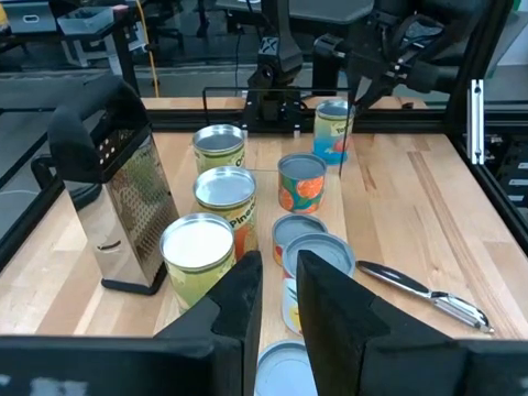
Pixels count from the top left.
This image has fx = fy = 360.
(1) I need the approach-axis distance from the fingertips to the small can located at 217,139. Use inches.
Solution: The approach-axis offset between the TCP and the small can located at 217,139 is 14.4 in.
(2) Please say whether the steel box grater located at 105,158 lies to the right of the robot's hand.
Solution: no
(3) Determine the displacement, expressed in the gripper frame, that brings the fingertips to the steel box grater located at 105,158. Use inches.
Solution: In the end effector's own frame, reaching the steel box grater located at 105,158 takes a move of 5.8 in left, 1.0 in down and 9.7 in forward.
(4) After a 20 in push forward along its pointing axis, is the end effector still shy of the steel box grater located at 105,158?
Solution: no
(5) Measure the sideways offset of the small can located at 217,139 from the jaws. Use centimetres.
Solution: For the fingers to line up with the small can located at 217,139, the hand should shift 4.6 cm left.
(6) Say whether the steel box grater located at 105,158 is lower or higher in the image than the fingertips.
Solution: The steel box grater located at 105,158 is higher in the image.
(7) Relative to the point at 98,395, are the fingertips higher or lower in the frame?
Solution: In the frame, the fingertips appear higher than the point at 98,395.
